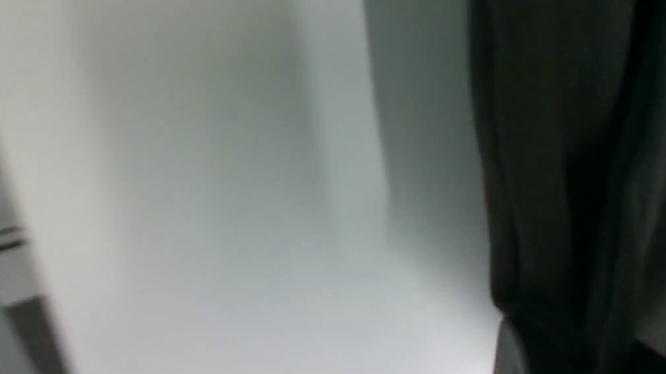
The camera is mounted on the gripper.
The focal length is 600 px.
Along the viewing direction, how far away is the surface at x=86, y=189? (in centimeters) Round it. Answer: 17 cm.
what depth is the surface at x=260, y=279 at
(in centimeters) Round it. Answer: 18 cm.
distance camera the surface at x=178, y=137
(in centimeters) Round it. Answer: 17 cm.
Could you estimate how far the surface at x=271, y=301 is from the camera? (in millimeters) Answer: 179 mm.
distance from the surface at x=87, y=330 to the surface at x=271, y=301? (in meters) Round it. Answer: 0.06 m.
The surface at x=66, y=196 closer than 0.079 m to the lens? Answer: No.
